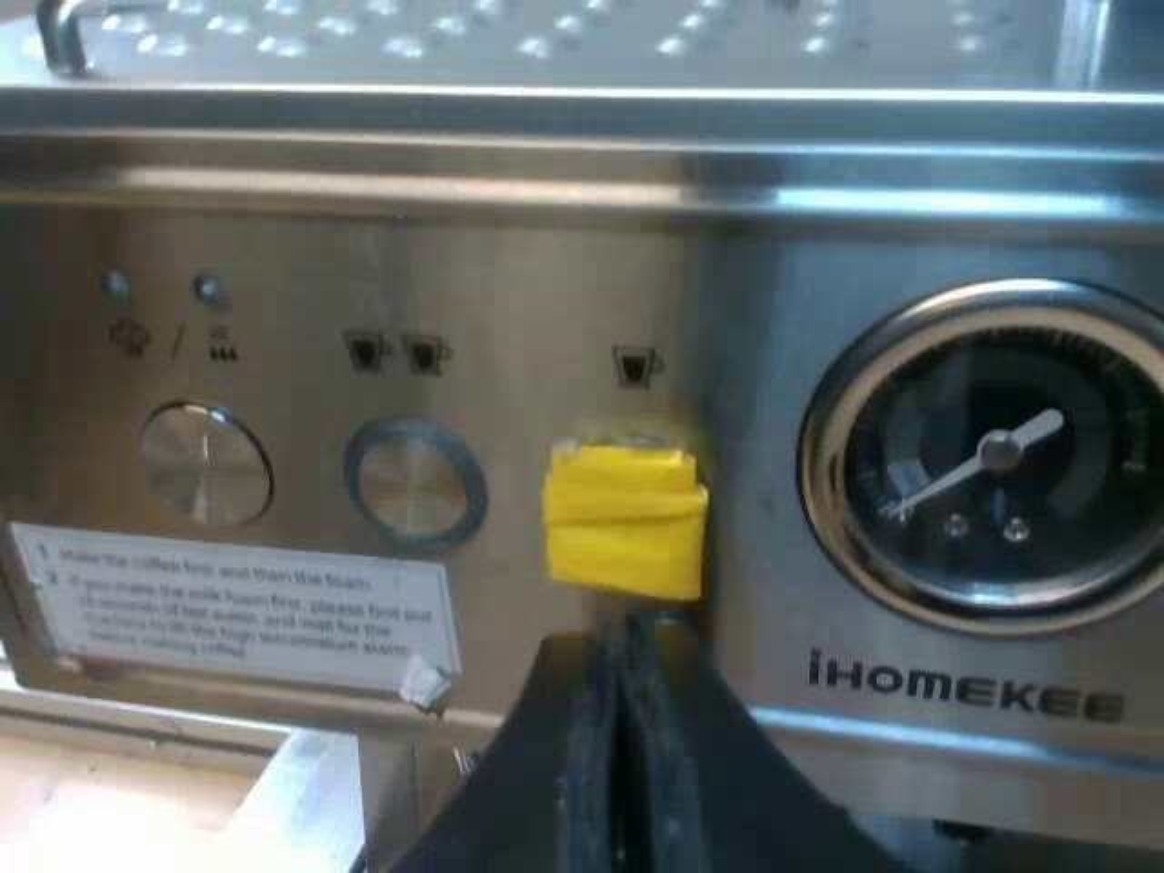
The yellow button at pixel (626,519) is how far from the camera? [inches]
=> 5.4 inches
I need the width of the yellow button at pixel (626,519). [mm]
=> 21 millimetres
